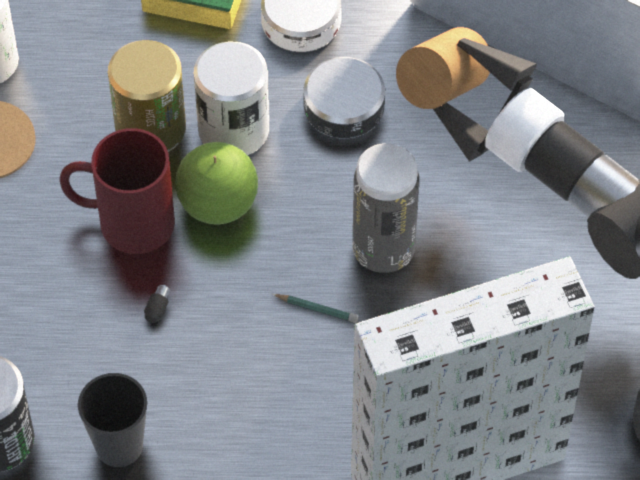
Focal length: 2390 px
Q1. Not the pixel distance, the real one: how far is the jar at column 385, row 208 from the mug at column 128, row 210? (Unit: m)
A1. about 0.26m

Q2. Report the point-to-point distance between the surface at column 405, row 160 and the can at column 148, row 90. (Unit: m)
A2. about 0.28m

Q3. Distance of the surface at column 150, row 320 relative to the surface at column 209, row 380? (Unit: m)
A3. about 0.09m

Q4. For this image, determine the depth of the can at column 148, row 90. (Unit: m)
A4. about 2.38m

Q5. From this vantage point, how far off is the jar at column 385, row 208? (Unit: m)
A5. about 2.29m

